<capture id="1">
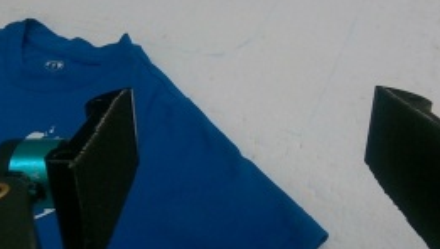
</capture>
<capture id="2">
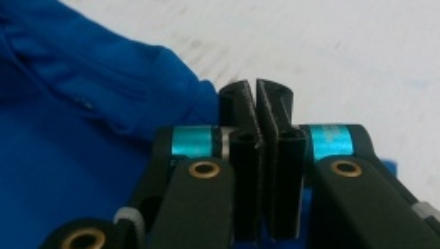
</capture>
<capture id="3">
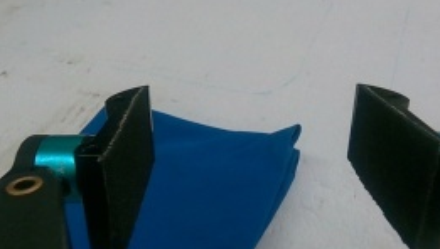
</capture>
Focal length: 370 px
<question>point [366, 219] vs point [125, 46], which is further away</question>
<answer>Point [125, 46].</answer>
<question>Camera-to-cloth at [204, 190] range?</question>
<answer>It's 0.228 metres away.</answer>
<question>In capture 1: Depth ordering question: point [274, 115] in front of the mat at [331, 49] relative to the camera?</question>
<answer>Yes.</answer>
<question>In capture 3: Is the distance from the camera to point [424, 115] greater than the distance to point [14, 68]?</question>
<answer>No.</answer>
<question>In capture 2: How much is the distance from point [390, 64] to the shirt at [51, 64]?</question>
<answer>Around 0.209 metres, point to point.</answer>
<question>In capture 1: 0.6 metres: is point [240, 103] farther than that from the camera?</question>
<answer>No.</answer>
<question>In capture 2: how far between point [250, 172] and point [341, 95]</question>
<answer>Roughly 0.161 metres in a straight line.</answer>
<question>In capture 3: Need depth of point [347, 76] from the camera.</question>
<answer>Approximately 0.291 metres.</answer>
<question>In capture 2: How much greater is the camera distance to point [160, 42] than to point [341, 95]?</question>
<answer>It's 0.042 metres farther away.</answer>
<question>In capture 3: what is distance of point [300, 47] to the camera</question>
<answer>Roughly 0.328 metres.</answer>
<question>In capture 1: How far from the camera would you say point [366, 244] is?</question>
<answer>Close to 0.178 metres.</answer>
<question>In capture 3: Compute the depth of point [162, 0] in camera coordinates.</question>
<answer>Looks like 0.441 metres.</answer>
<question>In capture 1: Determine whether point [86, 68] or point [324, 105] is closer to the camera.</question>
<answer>Point [324, 105], I think.</answer>
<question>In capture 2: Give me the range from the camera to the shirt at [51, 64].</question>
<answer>Depth: 0.187 metres.</answer>
